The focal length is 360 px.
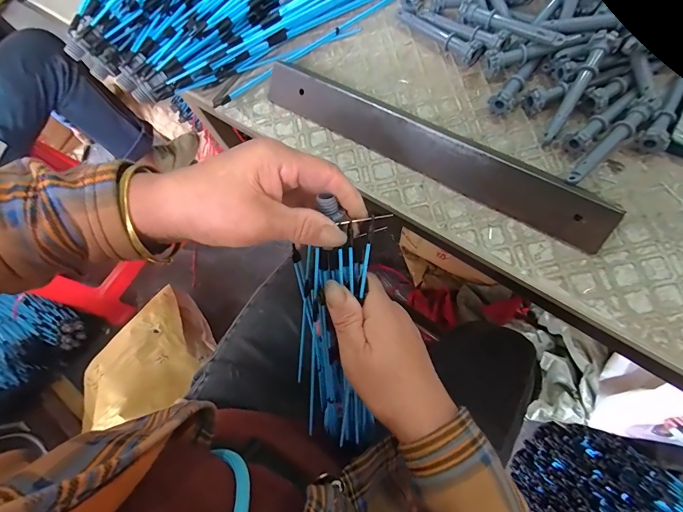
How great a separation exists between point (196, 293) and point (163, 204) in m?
0.978

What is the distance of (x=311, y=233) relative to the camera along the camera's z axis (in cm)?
23.0

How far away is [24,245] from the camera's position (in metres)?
0.206

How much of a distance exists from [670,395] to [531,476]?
37.8 centimetres

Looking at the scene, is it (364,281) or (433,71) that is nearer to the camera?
(364,281)

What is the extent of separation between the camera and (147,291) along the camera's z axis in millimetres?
1145

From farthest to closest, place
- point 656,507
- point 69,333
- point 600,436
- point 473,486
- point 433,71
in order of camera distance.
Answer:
point 69,333 → point 600,436 → point 656,507 → point 433,71 → point 473,486

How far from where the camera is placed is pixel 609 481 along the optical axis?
583mm

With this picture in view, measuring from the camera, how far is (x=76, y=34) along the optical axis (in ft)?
1.073

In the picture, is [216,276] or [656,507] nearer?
[656,507]

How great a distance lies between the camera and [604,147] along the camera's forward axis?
0.274 meters

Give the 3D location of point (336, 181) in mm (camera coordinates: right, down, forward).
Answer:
(-3, -48, 231)

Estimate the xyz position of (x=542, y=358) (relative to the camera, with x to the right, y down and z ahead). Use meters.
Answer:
(0.452, 0.230, 0.802)

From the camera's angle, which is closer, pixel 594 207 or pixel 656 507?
pixel 594 207

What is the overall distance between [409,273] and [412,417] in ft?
2.735

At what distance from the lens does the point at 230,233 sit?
213 mm

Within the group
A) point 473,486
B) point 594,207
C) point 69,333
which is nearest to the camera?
point 473,486

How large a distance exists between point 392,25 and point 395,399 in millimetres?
353

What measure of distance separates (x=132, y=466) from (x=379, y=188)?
252 millimetres

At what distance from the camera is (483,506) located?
0.205 m

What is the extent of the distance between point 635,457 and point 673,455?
0.469ft

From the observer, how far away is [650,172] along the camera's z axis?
28.1 centimetres

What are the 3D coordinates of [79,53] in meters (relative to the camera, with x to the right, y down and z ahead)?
(-0.247, -0.191, 0.337)
